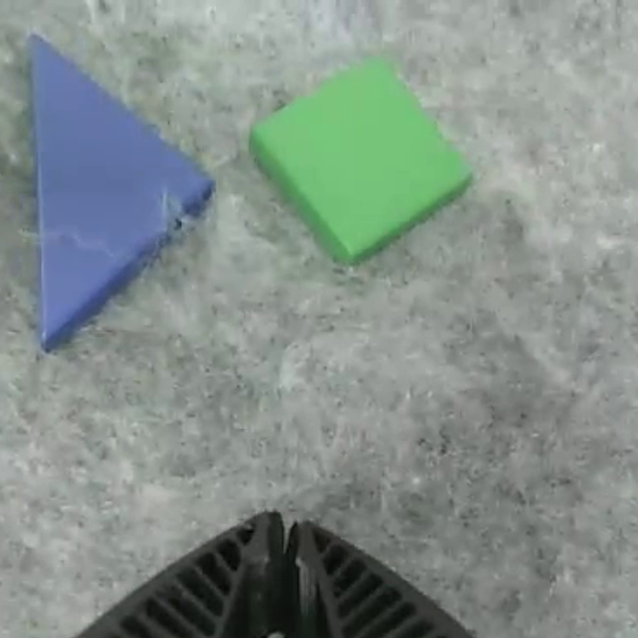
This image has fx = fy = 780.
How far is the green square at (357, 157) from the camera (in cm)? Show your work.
Actual span ≈ 3.7 cm
Opposite edges: (310, 94), (409, 227)
Span in the image = √((409 - 310)² + (227 - 94)²) = 166 px
Distance from the camera = focal length · actual span / span in the image = 780 · 3.7 / 166 = 17.4 cm
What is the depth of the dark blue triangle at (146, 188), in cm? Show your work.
Actual span ≈ 3.6 cm
Opposite edges: (37, 192), (213, 186)
Span in the image = √((213 - 37)² + (192 - 186)²) = 176 px
Distance from the camera = focal length · actual span / span in the image = 780 · 3.6 / 176 = 16.0 cm
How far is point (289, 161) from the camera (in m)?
0.17
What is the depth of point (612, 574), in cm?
17.1
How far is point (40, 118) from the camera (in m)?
0.16
